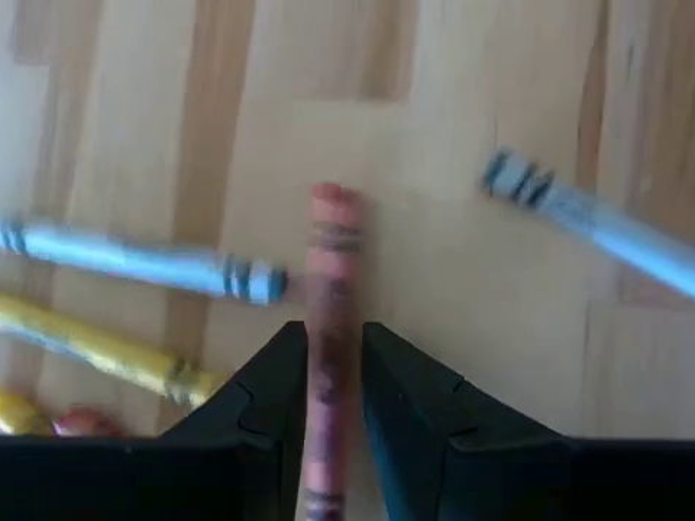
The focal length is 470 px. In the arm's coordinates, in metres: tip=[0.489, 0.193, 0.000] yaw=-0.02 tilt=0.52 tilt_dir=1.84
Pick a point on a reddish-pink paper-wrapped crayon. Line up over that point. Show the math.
Reddish-pink paper-wrapped crayon: at (332, 310)
Where the gripper would land: (339, 345)
Error right in the image ≈ -0.002 m
Error up in the image ≈ 0.008 m
Image right, in the arm's axes = (cos(yaw), sin(yaw)) = (cos(-0.02), sin(-0.02)) = (1.000, -0.020)
Image up, in the arm's axes = (-sin(yaw), cos(yaw)) = (0.020, 1.000)
Move = error right · image right + error up · image up = -0.002 · (1.000, -0.020) + 0.008 · (0.020, 1.000) = (-0.002, 0.008) m
Goal = tip + move = (0.489, 0.193) + (-0.002, 0.008) = (0.487, 0.201) m
Length of the move = √((-0.002)² + 0.008²) = 0.008 m
Lined up before moving (within 0.02 m)? 0.008 < 0.02, so yes
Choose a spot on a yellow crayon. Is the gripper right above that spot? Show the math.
Yellow crayon: at (77, 336)
Where the gripper would land: (339, 345)
Error right in the image ≈ -0.065 m
Error up in the image ≈ 0.002 m
Image right, in the arm's axes = (cos(yaw), sin(yaw)) = (cos(-0.02), sin(-0.02)) = (1.000, -0.020)
Image up, in the arm's axes = (-sin(yaw), cos(yaw)) = (0.020, 1.000)
Move = error right · image right + error up · image up = -0.065 · (1.000, -0.020) + 0.002 · (0.020, 1.000) = (-0.065, 0.003) m
Goal = tip + move = (0.489, 0.193) + (-0.065, 0.003) = (0.424, 0.196) m
Length of the move = √((-0.065)² + 0.003²) = 0.065 m
Lined up (within 0.02 m)? 0.065 ≥ 0.02, so no
